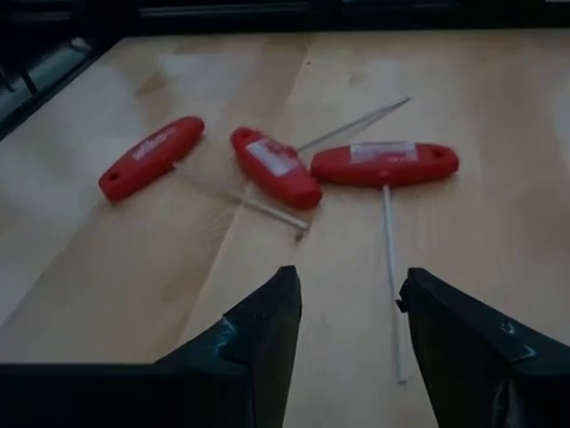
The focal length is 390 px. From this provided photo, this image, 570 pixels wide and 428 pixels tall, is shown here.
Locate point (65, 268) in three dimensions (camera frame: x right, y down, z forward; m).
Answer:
(-0.111, 0.027, 0.204)

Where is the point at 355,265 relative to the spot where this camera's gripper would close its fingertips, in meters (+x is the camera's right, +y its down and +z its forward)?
(0.013, 0.005, 0.067)

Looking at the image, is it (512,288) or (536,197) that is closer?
(512,288)

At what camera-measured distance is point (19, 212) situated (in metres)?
0.242

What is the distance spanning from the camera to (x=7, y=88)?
1.190ft

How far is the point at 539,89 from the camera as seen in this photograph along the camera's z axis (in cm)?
24.6

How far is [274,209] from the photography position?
209 millimetres

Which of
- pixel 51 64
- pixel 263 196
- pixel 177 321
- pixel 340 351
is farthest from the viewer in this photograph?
pixel 51 64

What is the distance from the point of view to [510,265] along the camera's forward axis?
6.35 inches

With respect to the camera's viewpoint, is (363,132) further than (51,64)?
No

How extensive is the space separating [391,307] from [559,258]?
7.9 cm

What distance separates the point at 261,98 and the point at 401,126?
10.9 centimetres

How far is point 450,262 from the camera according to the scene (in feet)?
0.551

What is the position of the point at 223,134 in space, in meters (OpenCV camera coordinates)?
(-0.041, -0.053, 0.265)

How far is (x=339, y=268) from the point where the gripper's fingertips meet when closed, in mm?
68

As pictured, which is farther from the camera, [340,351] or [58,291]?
[58,291]

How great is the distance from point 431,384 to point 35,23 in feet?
1.741

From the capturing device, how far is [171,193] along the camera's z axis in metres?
0.232

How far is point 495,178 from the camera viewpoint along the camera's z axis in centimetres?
19.7

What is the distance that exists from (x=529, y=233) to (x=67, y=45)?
458 millimetres

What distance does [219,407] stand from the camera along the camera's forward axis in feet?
0.146

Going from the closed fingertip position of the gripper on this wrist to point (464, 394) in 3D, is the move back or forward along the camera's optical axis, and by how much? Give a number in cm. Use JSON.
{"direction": "back", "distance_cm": 3.9}

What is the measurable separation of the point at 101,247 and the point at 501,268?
7.76 inches

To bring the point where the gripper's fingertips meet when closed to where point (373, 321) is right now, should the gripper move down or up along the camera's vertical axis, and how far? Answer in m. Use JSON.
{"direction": "down", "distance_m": 0.025}

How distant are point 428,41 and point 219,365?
33.5cm

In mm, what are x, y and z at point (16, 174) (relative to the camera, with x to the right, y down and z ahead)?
(-179, -27, 271)

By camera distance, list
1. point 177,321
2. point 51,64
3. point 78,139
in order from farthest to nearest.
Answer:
point 51,64 > point 78,139 > point 177,321
